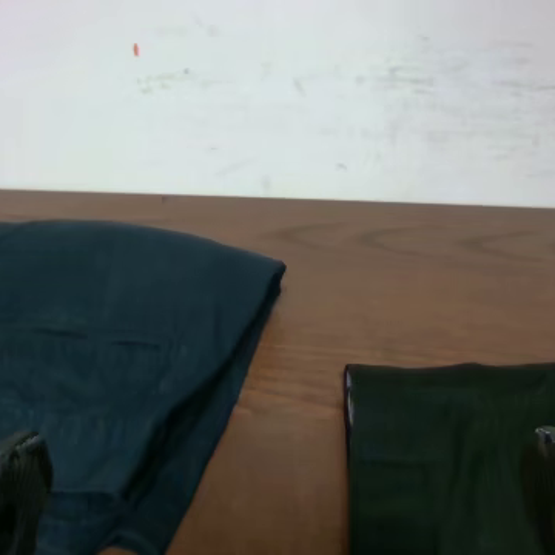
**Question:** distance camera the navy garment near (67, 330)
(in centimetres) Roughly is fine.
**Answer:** 32 cm

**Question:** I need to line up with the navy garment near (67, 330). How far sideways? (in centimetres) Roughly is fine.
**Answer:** 14 cm left

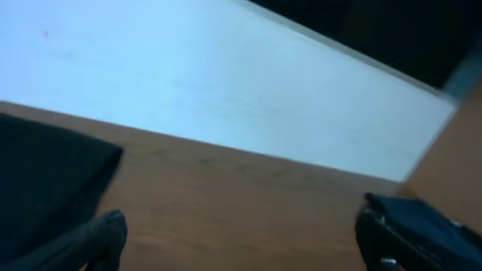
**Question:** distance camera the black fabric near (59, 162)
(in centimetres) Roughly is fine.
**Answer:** 31 cm

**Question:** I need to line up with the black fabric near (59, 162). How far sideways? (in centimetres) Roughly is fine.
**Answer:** 24 cm left

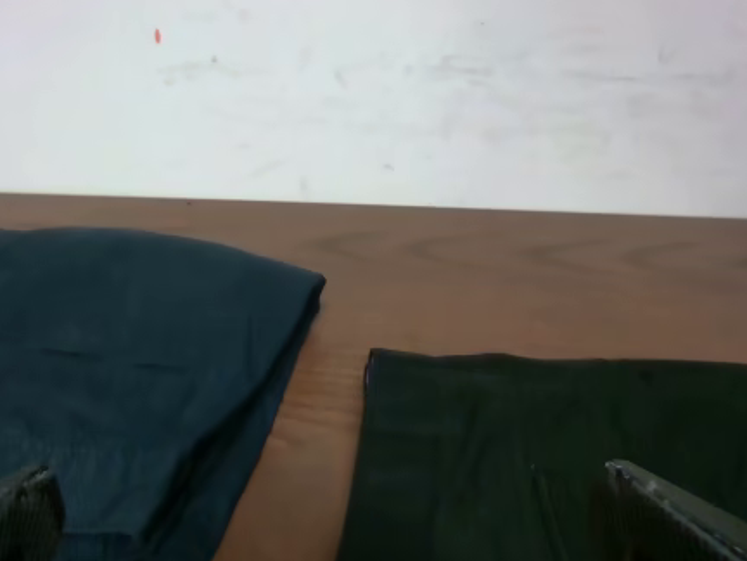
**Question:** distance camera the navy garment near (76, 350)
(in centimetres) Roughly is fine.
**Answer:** 32 cm

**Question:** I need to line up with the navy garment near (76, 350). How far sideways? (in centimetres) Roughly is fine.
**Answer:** 14 cm left

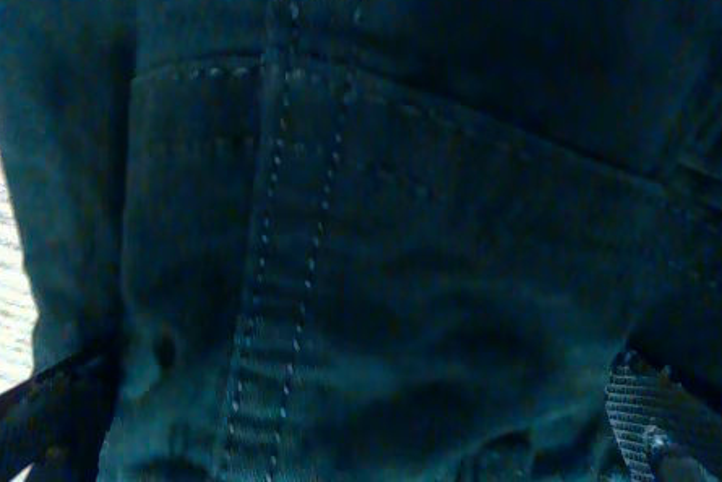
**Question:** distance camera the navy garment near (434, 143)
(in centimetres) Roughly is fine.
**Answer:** 8 cm

